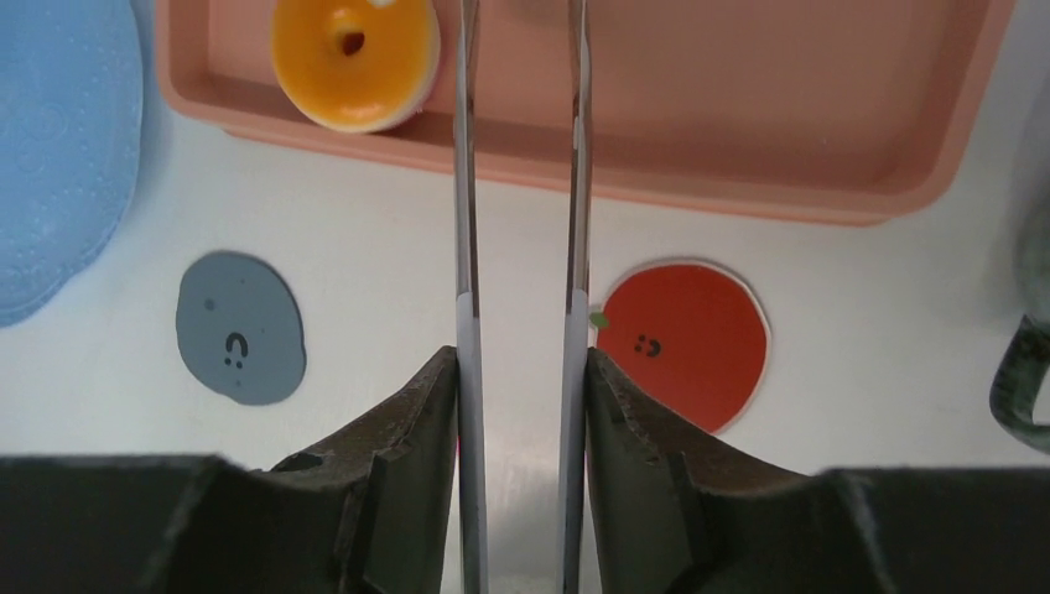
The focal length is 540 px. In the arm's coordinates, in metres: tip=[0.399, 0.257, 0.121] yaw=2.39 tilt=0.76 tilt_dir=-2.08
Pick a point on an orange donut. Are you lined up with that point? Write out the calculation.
Orange donut: at (353, 56)
Spot straight below the gripper: (575, 296)
Error right in the image ≈ -0.083 m
Error up in the image ≈ 0.100 m
Image right, in the arm's axes = (cos(yaw), sin(yaw)) = (cos(2.39), sin(2.39)) = (-0.731, 0.683)
Image up, in the arm's axes = (-sin(yaw), cos(yaw)) = (-0.683, -0.731)
Move = error right × image right + error up × image up = -0.083 × (-0.731, 0.683) + 0.100 × (-0.683, -0.731) = (-0.008, -0.130) m
Target = tip + move = (0.399, 0.257) + (-0.008, -0.130) = (0.391, 0.127) m
Length of the move = √((-0.008)² + (-0.130)²) = 0.130 m
Lined up (within 0.02 m)? 0.130 ≥ 0.02, so no
